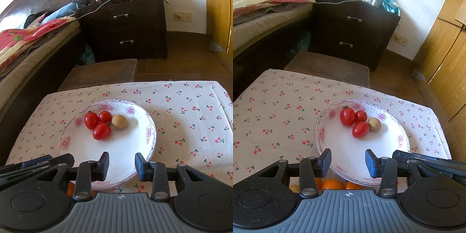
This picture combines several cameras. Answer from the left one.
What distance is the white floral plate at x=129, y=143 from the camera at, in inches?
9 inches

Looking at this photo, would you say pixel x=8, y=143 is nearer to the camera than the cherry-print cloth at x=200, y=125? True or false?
false

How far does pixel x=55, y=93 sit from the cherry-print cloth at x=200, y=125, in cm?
45 centimeters

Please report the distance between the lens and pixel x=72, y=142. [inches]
10 inches

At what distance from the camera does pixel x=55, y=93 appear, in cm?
43 centimeters

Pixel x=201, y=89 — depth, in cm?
27 centimeters

